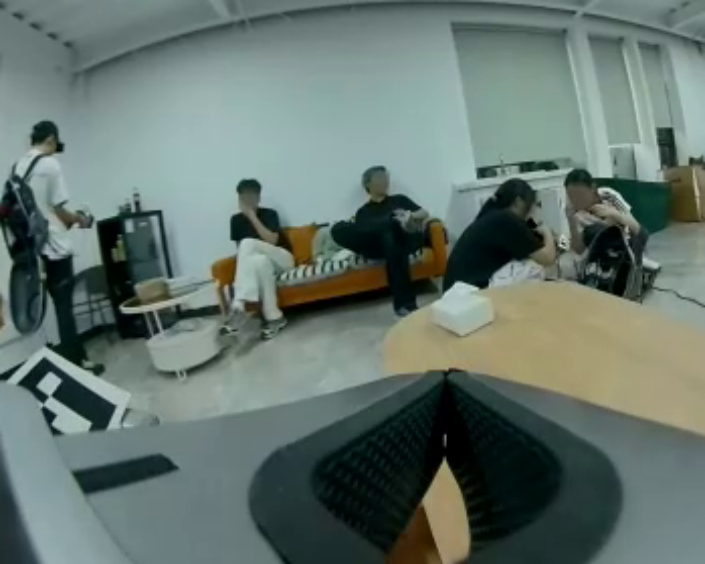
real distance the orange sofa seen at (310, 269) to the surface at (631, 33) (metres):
4.72
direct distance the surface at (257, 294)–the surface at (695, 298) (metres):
2.52
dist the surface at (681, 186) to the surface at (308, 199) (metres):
4.03
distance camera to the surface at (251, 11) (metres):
2.14
